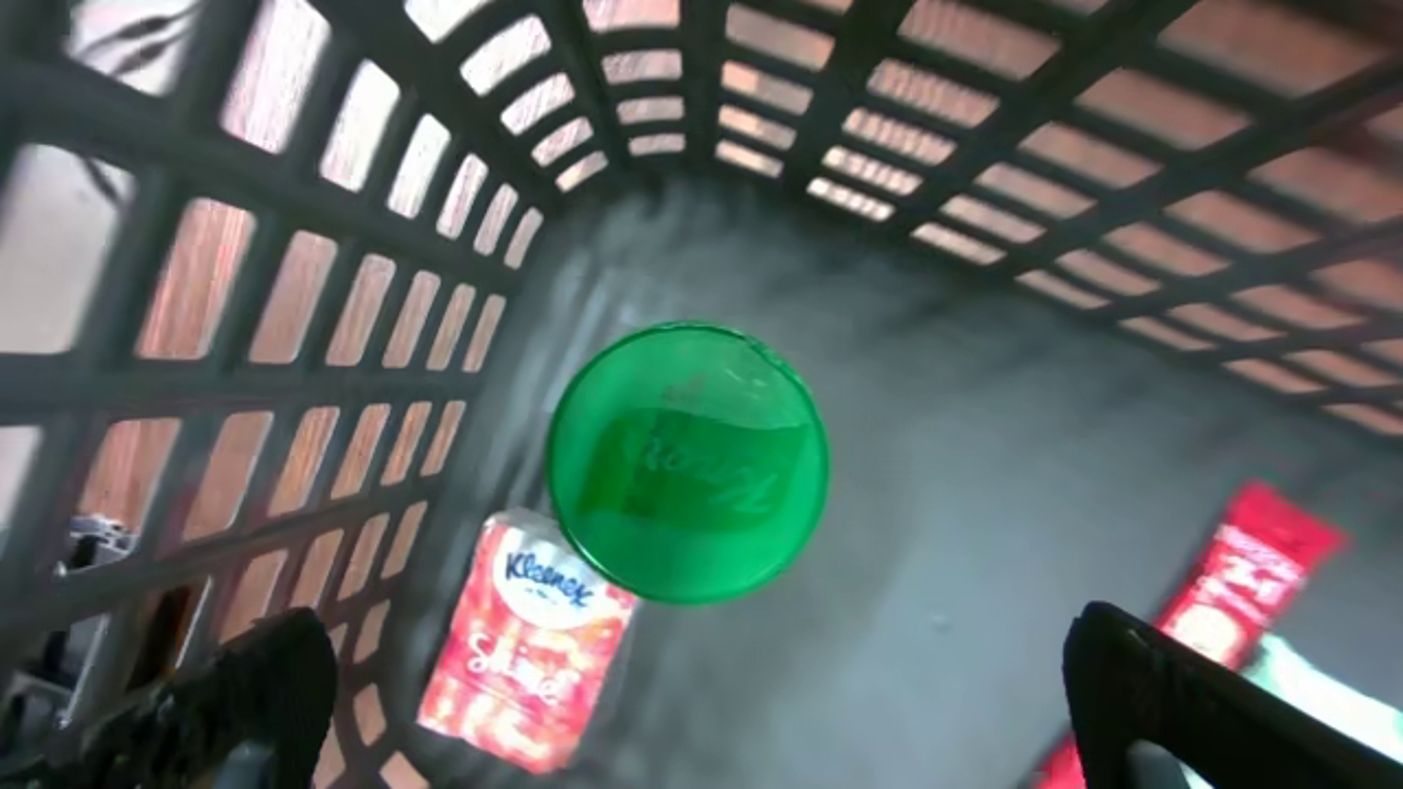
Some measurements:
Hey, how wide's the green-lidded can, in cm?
6.4
